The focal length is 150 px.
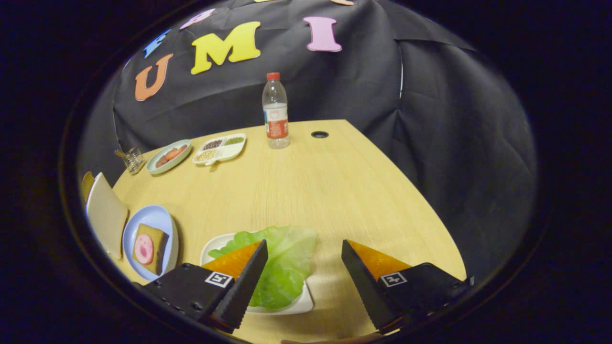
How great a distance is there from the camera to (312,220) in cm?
22.6

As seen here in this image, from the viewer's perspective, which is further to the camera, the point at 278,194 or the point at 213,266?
the point at 278,194

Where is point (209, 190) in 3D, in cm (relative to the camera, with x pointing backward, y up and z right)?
(-27.8, -3.7, -21.6)

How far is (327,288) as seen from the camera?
13.1 centimetres

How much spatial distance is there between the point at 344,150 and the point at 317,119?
40.8 cm

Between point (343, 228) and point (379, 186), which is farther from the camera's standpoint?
point (379, 186)

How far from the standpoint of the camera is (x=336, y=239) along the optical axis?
0.20 metres

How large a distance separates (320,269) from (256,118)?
2.339ft

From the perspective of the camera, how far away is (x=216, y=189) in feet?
0.93

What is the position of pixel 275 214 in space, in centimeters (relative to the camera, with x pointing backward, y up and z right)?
(-23.5, -7.2, -5.6)

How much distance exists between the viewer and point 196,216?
21.5cm

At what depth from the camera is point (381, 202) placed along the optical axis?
248mm

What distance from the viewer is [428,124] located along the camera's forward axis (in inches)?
19.43

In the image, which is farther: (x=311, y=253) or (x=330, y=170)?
(x=330, y=170)

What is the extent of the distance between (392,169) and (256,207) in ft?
1.00

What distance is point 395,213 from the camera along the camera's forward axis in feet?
0.74

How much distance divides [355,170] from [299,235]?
204mm

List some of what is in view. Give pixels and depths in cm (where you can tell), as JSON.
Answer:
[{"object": "round pink slice", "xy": [143, 249]}, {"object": "green plate", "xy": [168, 155]}, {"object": "small glass holder", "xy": [134, 158]}, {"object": "pale toaster", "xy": [106, 213]}, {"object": "white tray", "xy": [296, 304]}, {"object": "bottle", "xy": [275, 111], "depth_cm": 33.4}]
